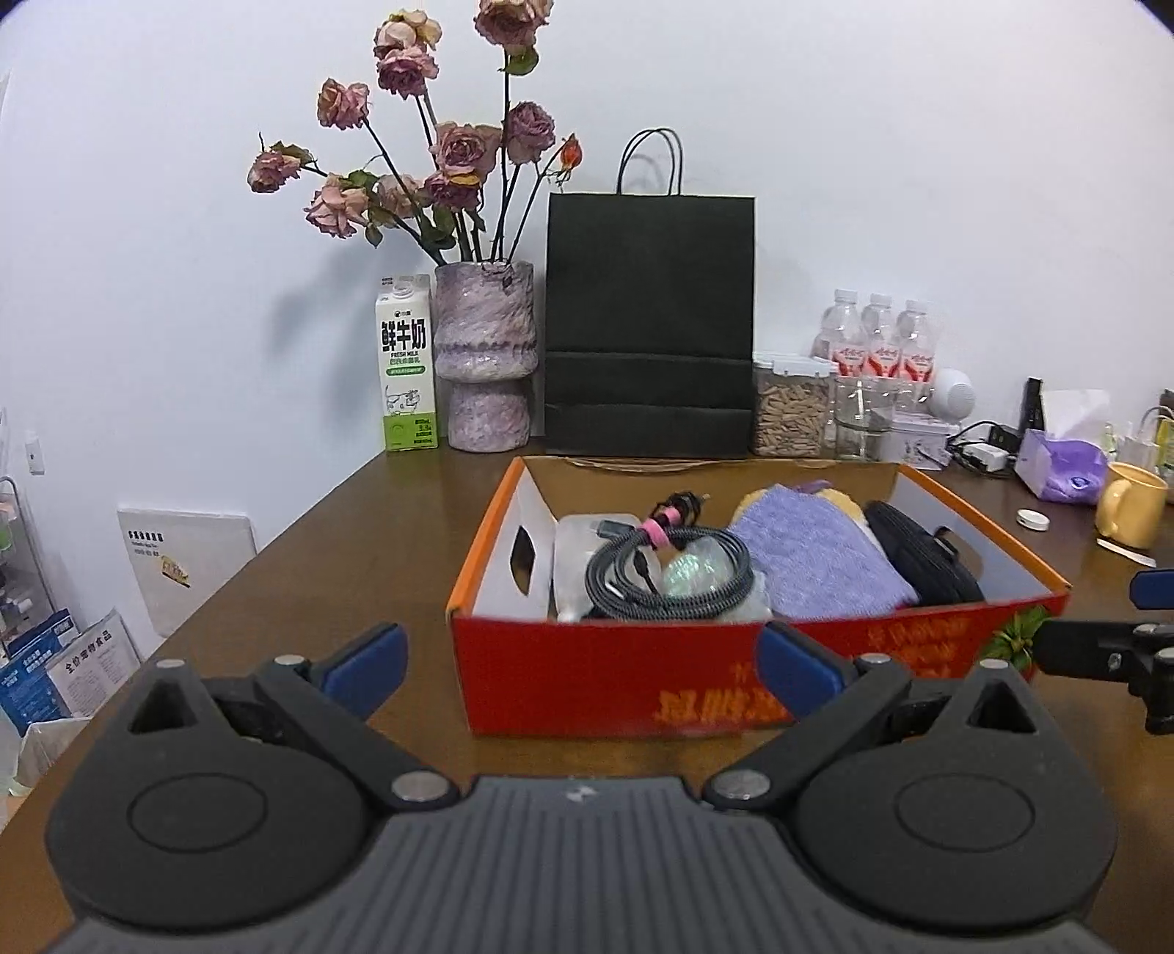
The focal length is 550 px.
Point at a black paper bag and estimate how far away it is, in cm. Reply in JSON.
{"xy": [650, 323], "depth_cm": 63.5}
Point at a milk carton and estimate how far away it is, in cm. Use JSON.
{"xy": [406, 364], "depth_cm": 67.8}
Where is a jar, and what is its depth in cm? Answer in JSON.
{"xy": [789, 412], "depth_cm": 66.1}
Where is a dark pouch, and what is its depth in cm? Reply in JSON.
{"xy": [925, 562], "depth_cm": 28.8}
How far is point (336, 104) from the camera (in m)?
0.462
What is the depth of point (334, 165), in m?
0.673
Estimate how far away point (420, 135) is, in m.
0.657
